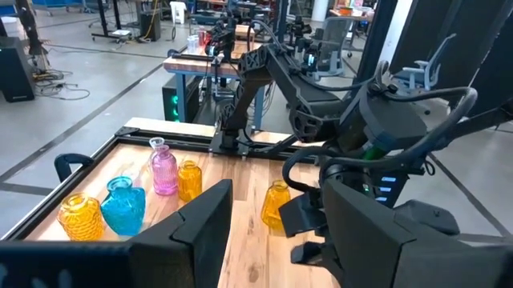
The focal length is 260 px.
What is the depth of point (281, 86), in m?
0.43
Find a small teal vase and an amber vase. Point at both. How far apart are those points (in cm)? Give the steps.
Small teal vase: at (123, 205), depth ~ 50.2 cm
Amber vase: at (189, 171), depth ~ 63.5 cm
Difference across the image ~ 10.8 cm
Depth difference = 63.5 - 50.2 = 13.3 cm
Distance = sqrt(difference across the image**2 + depth difference**2) = sqrt(10.8**2 + 13.3**2) = 17.1 cm
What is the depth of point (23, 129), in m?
2.46
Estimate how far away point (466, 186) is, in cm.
234.2
